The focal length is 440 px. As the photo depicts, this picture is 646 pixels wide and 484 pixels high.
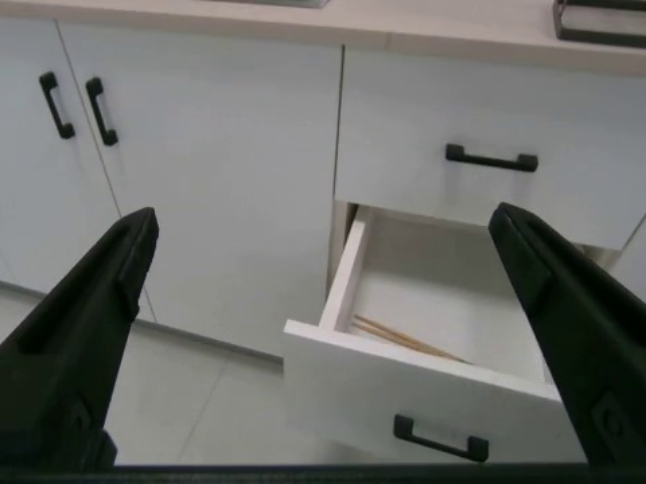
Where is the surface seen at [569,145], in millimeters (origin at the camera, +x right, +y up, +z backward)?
(276, 107, -507)

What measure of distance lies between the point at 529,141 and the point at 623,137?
0.09 m

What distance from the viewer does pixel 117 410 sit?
909mm

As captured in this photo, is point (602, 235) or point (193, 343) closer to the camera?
point (602, 235)

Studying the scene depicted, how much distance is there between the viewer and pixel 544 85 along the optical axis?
475mm

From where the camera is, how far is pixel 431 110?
1.701 ft

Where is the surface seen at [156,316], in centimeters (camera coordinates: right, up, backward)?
(-36.1, -16.4, -92.7)

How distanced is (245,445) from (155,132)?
631mm

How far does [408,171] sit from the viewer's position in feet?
1.88

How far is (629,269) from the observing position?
588 mm

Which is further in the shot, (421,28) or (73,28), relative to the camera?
(73,28)

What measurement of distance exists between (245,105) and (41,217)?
530 millimetres

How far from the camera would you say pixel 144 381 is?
3.140ft

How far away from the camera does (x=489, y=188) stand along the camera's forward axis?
564mm

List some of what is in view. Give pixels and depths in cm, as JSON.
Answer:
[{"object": "rack", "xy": [614, 20], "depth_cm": 50.4}]

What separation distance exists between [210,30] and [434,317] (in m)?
0.52

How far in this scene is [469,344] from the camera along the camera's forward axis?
0.66 m

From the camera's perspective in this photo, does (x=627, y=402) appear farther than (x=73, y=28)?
No
